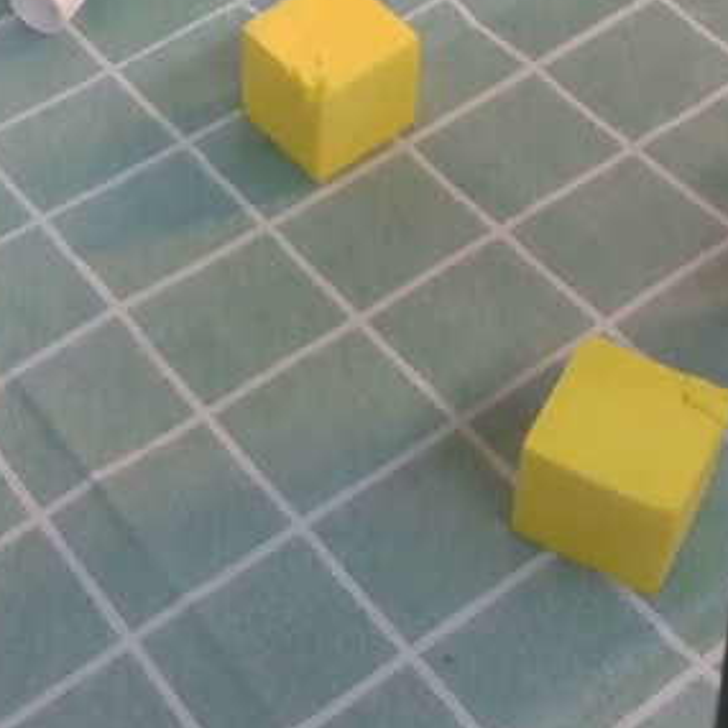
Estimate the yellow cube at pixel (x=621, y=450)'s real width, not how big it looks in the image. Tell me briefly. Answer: My estimate is 3.7 centimetres.
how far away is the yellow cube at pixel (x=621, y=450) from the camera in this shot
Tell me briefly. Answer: That's 33.0 centimetres.
